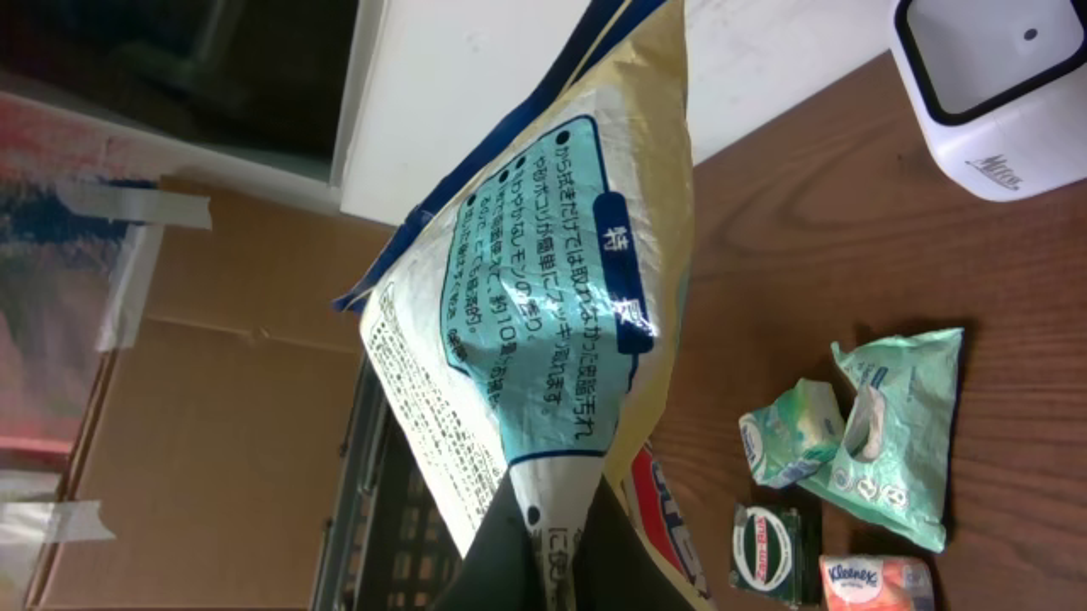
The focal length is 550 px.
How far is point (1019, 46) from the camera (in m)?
0.278
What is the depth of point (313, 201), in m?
0.844
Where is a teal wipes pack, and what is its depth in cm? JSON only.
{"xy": [880, 481], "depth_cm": 31.5}
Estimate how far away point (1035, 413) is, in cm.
28.4
